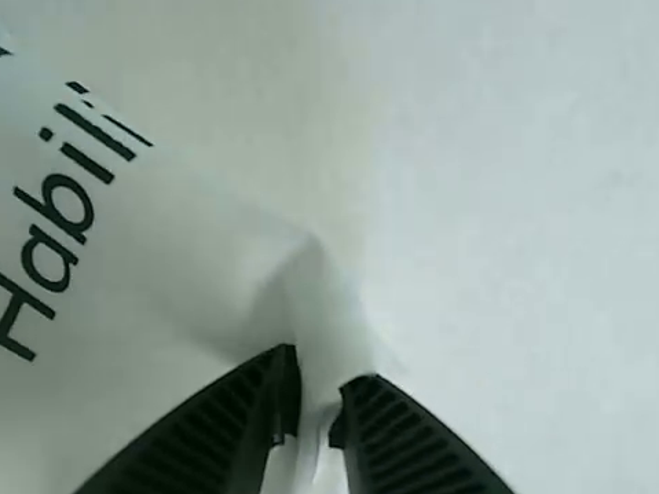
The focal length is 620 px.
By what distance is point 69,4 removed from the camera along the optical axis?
0.16 metres

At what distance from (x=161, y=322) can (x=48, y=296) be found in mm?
28

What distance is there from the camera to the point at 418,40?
0.17m

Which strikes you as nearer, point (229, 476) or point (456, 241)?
point (229, 476)

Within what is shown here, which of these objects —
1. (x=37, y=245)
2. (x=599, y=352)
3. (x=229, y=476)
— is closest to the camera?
(x=229, y=476)

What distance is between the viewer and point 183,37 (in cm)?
16.3

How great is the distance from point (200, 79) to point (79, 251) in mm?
54

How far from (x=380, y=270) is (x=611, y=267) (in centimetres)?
7.0

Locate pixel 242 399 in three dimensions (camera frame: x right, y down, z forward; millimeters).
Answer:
(-16, 29, 116)

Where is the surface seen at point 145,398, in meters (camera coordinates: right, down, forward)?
(-0.048, 0.039, 0.160)

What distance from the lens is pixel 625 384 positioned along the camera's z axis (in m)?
0.19

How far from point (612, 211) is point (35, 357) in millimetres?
163

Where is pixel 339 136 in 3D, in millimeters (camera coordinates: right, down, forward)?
(3, -30, 171)

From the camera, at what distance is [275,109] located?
168mm

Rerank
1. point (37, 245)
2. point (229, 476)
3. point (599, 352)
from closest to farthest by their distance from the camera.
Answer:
point (229, 476), point (37, 245), point (599, 352)

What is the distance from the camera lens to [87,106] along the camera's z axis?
0.15 metres

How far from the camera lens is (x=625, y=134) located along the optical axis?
0.589 ft

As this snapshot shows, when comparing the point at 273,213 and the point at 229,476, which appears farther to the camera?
the point at 273,213

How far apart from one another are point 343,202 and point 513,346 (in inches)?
2.62

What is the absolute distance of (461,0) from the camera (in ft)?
0.56

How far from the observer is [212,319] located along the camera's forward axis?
0.16 meters

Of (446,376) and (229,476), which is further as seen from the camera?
(446,376)

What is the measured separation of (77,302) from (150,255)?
0.071 ft
